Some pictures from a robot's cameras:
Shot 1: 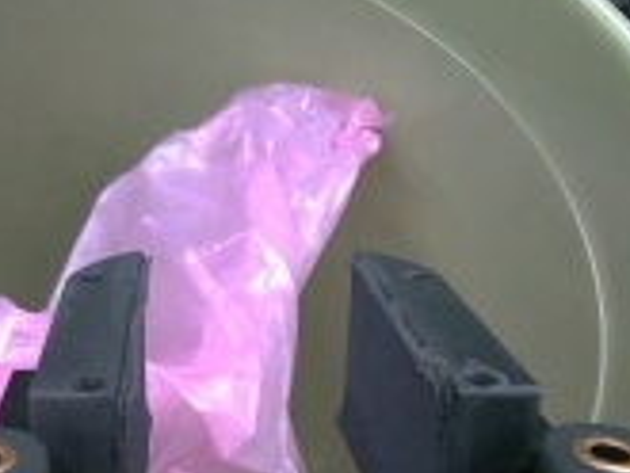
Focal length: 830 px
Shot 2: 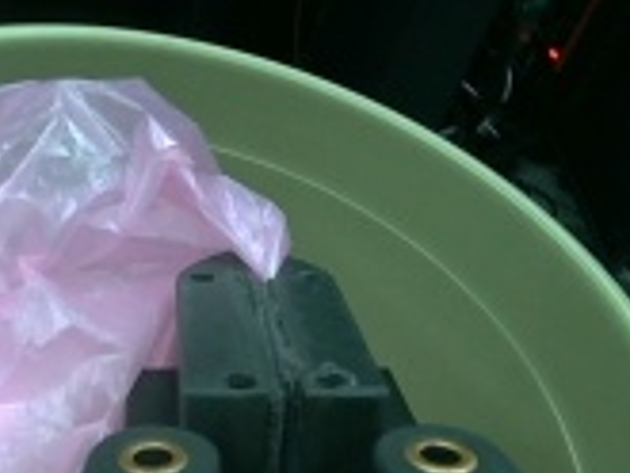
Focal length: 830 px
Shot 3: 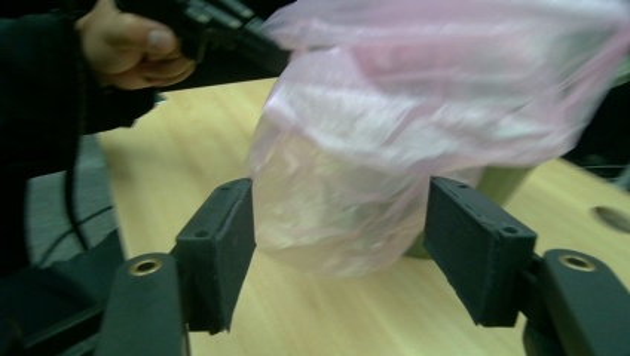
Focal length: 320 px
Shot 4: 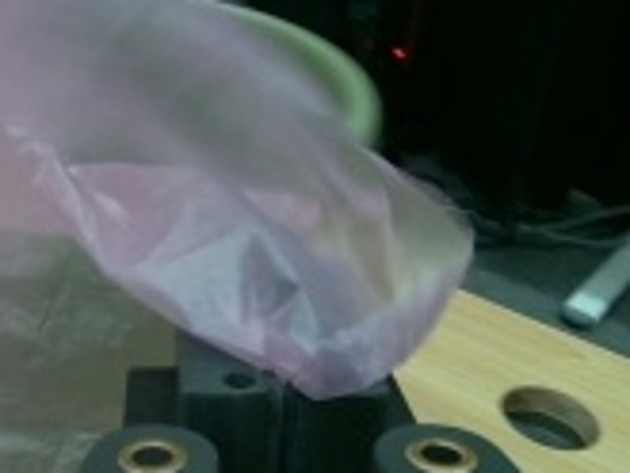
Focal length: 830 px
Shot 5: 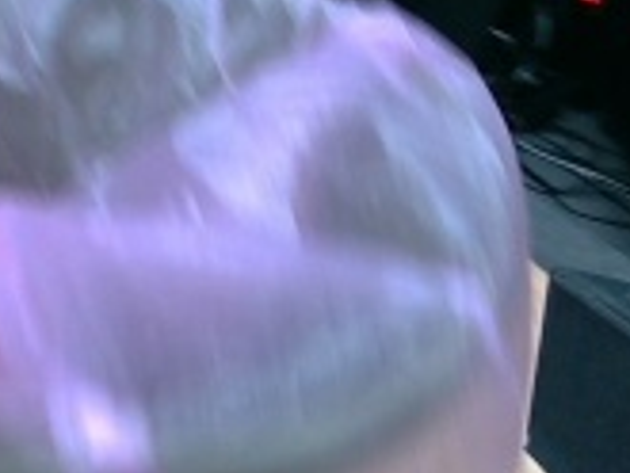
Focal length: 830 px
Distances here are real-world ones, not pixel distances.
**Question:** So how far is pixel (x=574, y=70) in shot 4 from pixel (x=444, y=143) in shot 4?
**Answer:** 15.4 in

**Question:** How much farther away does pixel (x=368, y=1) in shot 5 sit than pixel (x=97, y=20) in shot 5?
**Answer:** 56.5 in

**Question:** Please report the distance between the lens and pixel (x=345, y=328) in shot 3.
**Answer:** 10.0 in

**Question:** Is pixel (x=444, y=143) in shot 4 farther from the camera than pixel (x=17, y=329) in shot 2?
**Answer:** yes

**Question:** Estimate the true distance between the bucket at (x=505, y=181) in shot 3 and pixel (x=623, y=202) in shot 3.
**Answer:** 12.4 in

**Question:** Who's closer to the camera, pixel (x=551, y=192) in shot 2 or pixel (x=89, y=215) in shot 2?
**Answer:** pixel (x=89, y=215) in shot 2

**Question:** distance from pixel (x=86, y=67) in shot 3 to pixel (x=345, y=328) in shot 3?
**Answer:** 12.7 in

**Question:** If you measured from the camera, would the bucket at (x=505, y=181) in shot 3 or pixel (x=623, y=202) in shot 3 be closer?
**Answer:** the bucket at (x=505, y=181) in shot 3

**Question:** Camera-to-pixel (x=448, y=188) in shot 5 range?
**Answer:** 7.8 in

